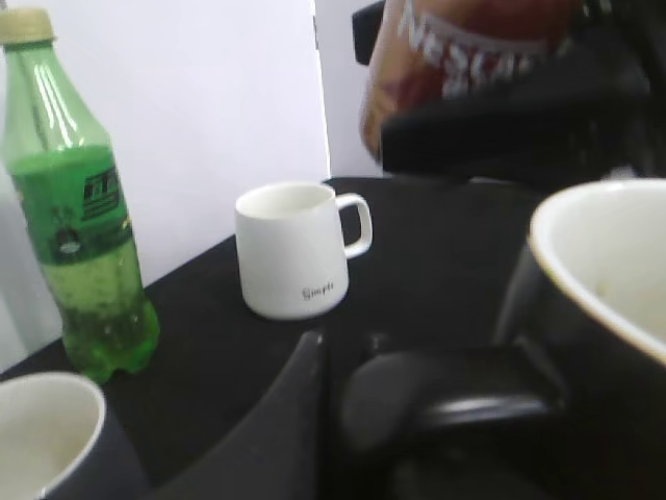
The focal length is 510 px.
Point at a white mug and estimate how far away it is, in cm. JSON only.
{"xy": [298, 250], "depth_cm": 39.4}
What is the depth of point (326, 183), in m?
0.762
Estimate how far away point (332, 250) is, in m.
0.415
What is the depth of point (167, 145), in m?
0.504
